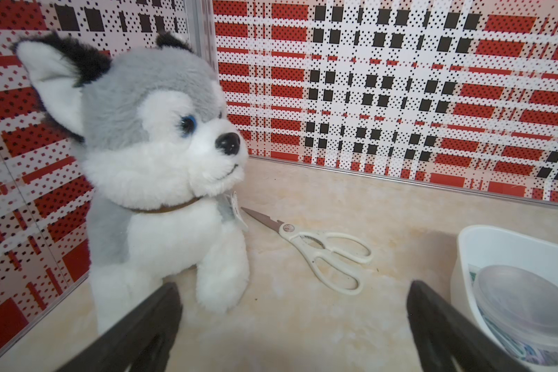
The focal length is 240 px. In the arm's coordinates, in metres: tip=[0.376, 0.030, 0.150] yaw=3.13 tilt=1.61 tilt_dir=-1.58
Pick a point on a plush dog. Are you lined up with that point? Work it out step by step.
Plush dog: at (161, 149)
Where the gripper would land if lowered vertically: below the image
Error right in the image ≈ -0.084 m
Error up in the image ≈ 0.070 m
Image right, in the arm's axes = (cos(yaw), sin(yaw)) = (cos(3.13), sin(3.13)) = (-1.000, 0.012)
Image up, in the arm's axes = (-sin(yaw), cos(yaw)) = (-0.012, -1.000)
Move = error right * image right + error up * image up = -0.084 * (-1.000, 0.012) + 0.070 * (-0.012, -1.000) = (0.083, -0.071) m
Goal = tip + move = (0.376, 0.030) + (0.083, -0.071) = (0.459, -0.041) m
Length of the move = sqrt(0.083^2 + (-0.071)^2) = 0.109 m
Lined up (within 0.02 m)? 0.109 >= 0.02, so no
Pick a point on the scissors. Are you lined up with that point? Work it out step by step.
Scissors: at (294, 234)
Where the gripper would land if lowered vertically: below the image
Error right in the image ≈ 0.009 m
Error up in the image ≈ 0.182 m
Image right, in the arm's axes = (cos(yaw), sin(yaw)) = (cos(3.13), sin(3.13)) = (-1.000, 0.012)
Image up, in the arm's axes = (-sin(yaw), cos(yaw)) = (-0.012, -1.000)
Move = error right * image right + error up * image up = 0.009 * (-1.000, 0.012) + 0.182 * (-0.012, -1.000) = (-0.011, -0.182) m
Goal = tip + move = (0.376, 0.030) + (-0.011, -0.182) = (0.365, -0.152) m
Length of the move = sqrt((-0.011)^2 + (-0.182)^2) = 0.182 m
Lined up (within 0.02 m)? 0.182 >= 0.02, so no
